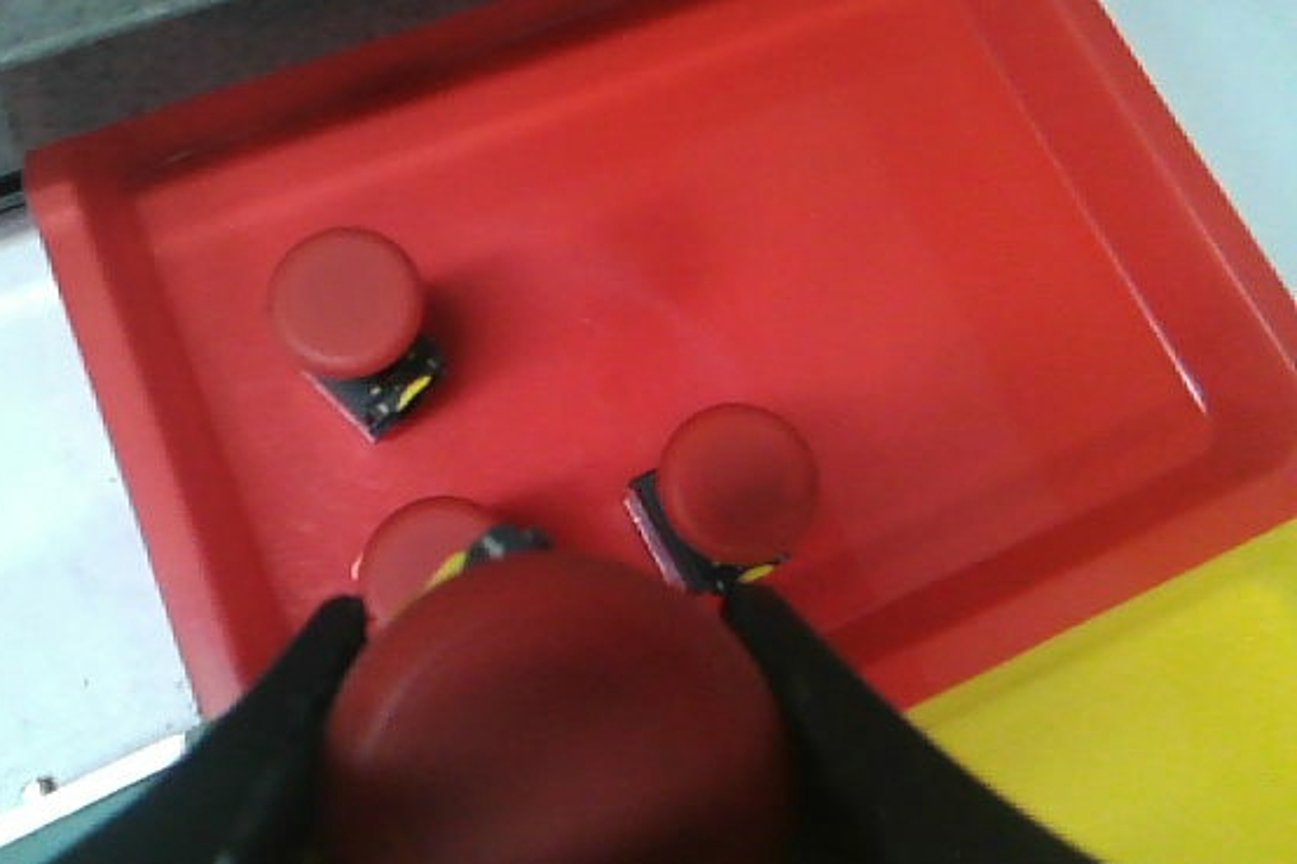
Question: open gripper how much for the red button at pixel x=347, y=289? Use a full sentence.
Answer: The physical width of the red button at pixel x=347, y=289 comes out to 3.6cm.

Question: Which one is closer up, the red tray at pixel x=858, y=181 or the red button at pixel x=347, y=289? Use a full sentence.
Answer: In this photo, of the red tray at pixel x=858, y=181 and the red button at pixel x=347, y=289, the one closer to the camera is the red button.

